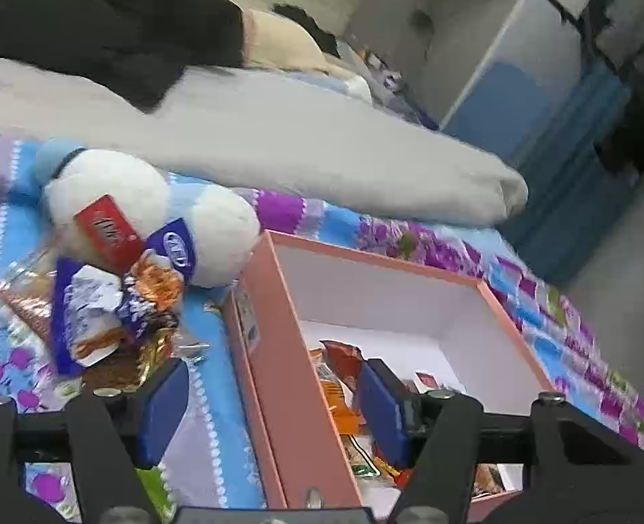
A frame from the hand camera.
> Which one is closer up, the spot at (x=254, y=363) or the spot at (x=0, y=385)?
The spot at (x=0, y=385)
> From the camera's point of view, which is nearer: the spot at (x=543, y=206) or the spot at (x=488, y=115)?
The spot at (x=488, y=115)
> Distance of the spot at (x=54, y=157) from the lens?
Roughly 0.491 meters
> Estimate how far from the lens the spot at (x=108, y=315) is.
Roughly 0.414 meters
